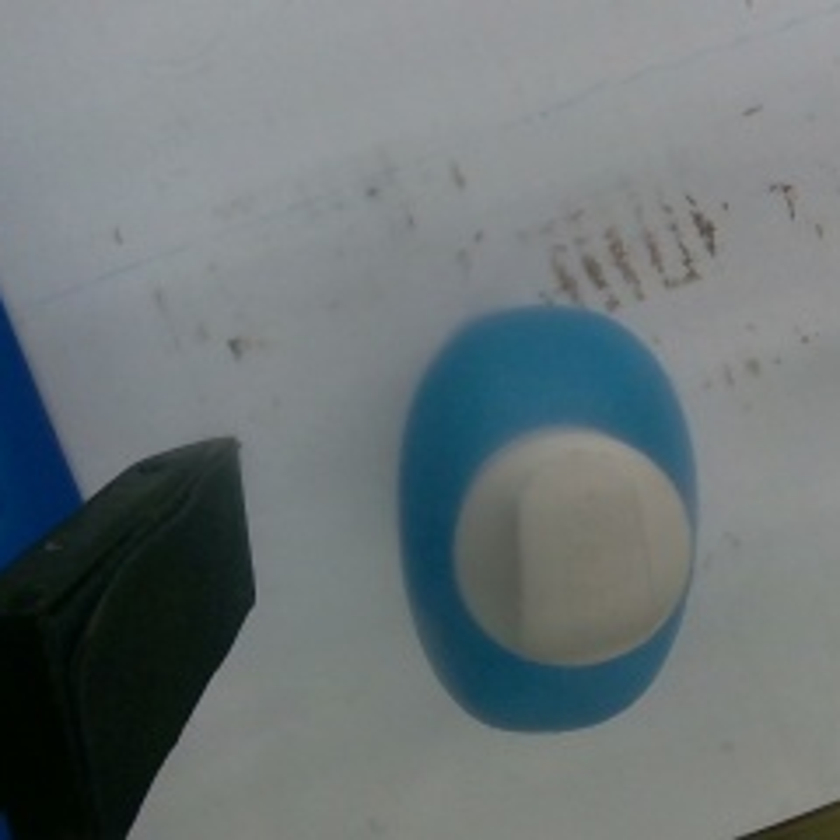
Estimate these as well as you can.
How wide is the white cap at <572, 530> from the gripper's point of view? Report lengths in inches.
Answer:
1.3
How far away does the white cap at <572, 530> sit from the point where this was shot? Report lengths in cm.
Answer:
10.2
